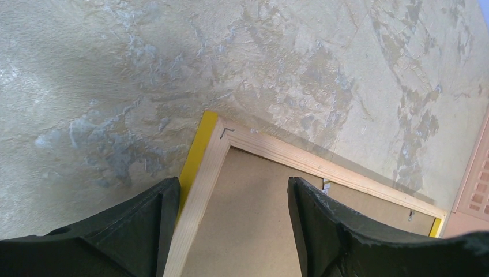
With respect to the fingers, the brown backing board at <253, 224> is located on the right.
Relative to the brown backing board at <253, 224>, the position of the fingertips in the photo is higher.
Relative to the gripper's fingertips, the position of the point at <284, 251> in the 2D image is lower.
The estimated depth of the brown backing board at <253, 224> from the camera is 19.3 centimeters.
